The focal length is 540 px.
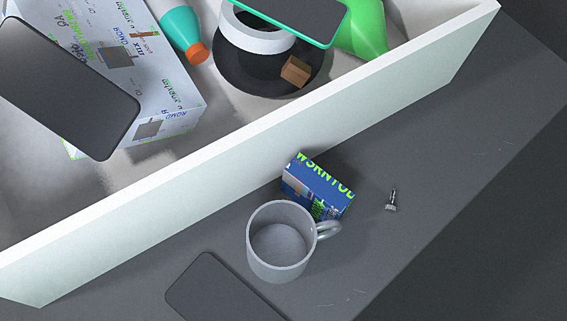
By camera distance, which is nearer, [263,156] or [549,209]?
[263,156]

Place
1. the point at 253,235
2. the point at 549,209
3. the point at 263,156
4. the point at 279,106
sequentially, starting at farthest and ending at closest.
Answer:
the point at 549,209, the point at 279,106, the point at 253,235, the point at 263,156

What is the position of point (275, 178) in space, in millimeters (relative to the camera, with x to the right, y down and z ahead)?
(-10, 24, 688)

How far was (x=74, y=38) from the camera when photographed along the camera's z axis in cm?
62.5

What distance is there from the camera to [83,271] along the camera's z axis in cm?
58.9

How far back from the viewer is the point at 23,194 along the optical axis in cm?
66.1

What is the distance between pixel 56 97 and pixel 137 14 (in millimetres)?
200

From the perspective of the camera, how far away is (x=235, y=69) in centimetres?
72.9

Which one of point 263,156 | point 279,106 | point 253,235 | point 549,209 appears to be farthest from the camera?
point 549,209

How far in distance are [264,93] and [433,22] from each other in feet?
0.782

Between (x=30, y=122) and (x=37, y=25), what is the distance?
0.144 meters

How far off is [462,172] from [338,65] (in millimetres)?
222

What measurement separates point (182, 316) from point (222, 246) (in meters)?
0.093

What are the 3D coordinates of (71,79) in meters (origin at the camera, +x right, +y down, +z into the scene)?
(-0.215, -0.082, 0.543)

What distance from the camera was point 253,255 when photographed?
0.557 m

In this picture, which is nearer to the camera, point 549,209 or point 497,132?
point 497,132

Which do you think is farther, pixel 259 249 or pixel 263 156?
pixel 259 249

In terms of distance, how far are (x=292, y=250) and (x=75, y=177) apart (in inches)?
11.24

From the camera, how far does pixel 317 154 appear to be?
0.700 metres

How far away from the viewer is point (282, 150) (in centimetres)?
60.7

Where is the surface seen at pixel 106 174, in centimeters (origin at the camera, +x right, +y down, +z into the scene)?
(-22.3, 1.7, 67.6)

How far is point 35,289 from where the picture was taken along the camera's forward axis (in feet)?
1.827

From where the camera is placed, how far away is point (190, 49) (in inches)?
27.59
